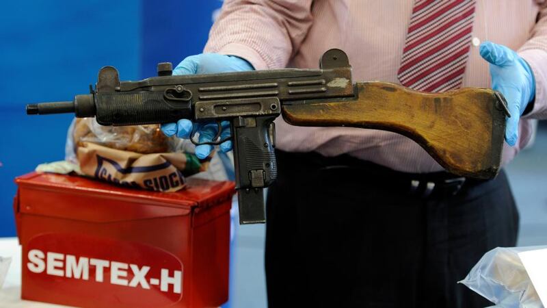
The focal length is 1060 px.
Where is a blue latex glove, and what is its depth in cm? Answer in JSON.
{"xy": [510, 83], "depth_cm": 151.8}
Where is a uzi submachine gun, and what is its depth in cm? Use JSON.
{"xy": [300, 104], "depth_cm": 143.6}
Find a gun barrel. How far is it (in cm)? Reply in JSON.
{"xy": [50, 107], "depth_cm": 137.6}
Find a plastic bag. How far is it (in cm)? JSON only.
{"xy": [131, 155], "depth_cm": 163.1}
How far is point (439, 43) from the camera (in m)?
1.621
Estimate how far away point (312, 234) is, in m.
1.758
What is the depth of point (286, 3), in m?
1.666
